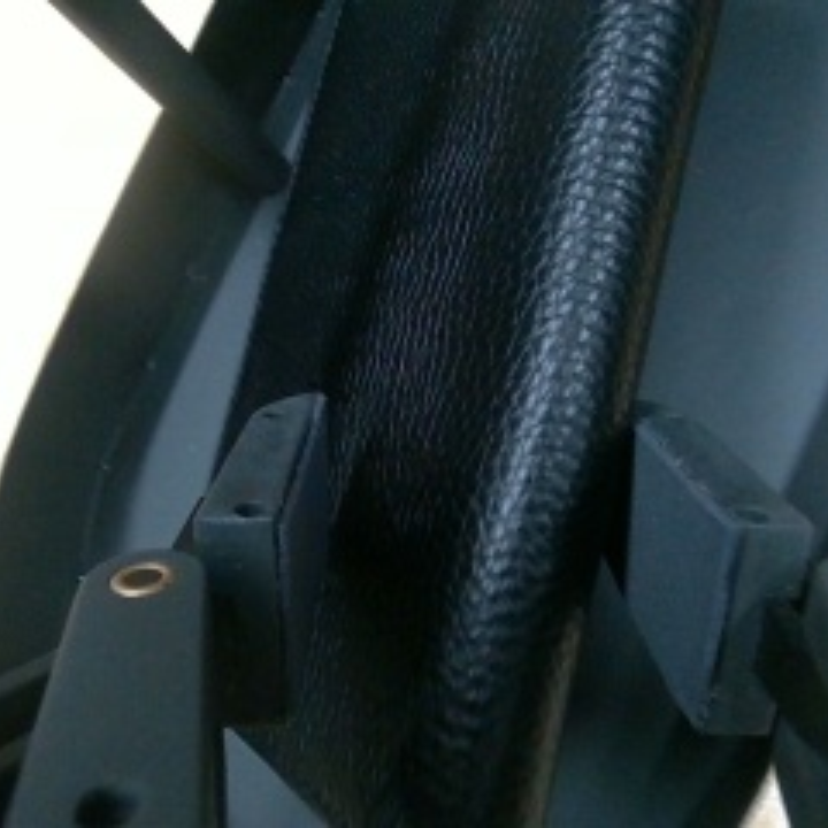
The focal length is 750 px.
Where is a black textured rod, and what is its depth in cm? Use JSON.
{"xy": [198, 94], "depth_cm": 15.5}
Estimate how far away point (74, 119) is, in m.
0.221
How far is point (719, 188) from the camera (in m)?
0.149
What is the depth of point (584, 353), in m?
0.090
